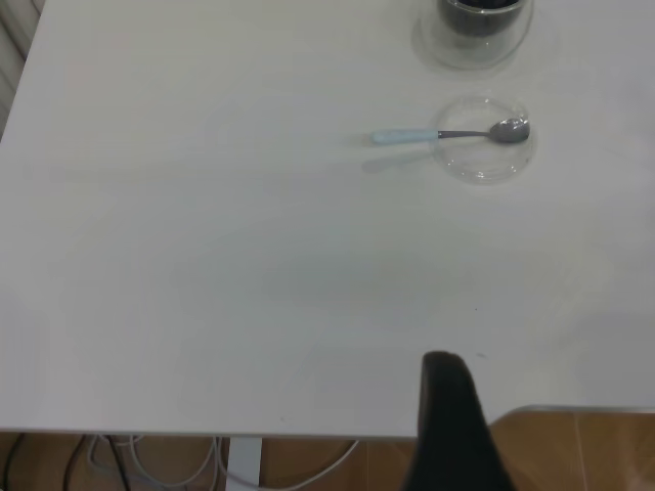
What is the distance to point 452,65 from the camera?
592 millimetres

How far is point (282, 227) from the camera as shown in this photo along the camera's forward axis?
525 mm

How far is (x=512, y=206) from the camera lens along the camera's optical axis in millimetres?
526

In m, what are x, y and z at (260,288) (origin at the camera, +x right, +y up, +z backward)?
(-0.059, -0.029, -0.502)

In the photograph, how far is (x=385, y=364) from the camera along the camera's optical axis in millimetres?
473

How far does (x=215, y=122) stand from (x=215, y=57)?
0.07 m

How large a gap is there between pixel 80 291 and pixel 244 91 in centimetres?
23.2

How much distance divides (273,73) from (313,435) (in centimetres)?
33.7

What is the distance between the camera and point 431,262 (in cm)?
50.7

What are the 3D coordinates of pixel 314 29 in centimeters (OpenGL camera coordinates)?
(-1.9, 22.0, -61.7)

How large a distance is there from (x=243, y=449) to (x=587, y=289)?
2.774 feet

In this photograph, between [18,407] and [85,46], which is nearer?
[18,407]

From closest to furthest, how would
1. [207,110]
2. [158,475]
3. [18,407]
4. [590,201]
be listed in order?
[18,407] → [590,201] → [207,110] → [158,475]

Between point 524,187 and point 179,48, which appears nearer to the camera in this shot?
point 524,187

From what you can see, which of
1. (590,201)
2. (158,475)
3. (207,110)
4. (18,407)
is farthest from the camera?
(158,475)

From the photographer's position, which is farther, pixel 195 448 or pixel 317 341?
pixel 195 448

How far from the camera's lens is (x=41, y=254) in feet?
1.71

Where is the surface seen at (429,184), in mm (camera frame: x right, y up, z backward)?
(82, 59, -538)

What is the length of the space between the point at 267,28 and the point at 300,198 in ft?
0.64

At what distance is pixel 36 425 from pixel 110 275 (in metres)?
0.12

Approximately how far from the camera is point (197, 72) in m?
0.60

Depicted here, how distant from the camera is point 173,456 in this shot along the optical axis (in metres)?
1.19

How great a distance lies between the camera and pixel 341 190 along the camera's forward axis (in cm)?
53.8
